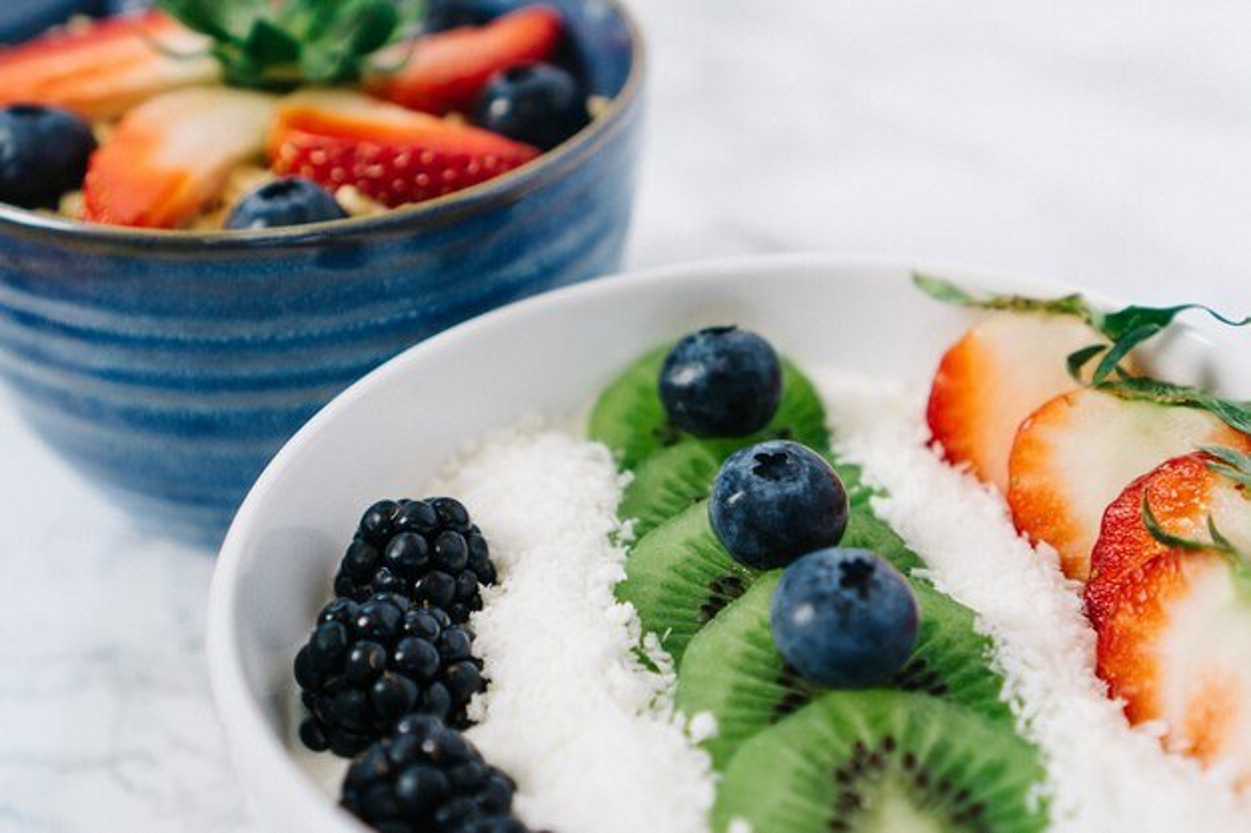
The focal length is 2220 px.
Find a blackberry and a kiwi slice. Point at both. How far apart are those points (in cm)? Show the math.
Blackberry: at (382, 670), depth ≈ 26.4 cm
Kiwi slice: at (778, 692), depth ≈ 26.3 cm
Offset in the image plane ≈ 4.7 cm
Depth offset = 26.4 − 26.3 = 0.1 cm
Distance = √(offset in the image plane² + depth offset²) = √(4.7² + 0.1²) = 4.7 cm
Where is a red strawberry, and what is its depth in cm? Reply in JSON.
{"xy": [384, 148], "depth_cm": 33.5}
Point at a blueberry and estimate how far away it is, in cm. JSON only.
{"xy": [844, 618], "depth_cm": 25.2}
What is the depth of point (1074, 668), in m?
0.269
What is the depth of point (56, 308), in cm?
31.3
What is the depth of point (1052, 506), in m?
0.293
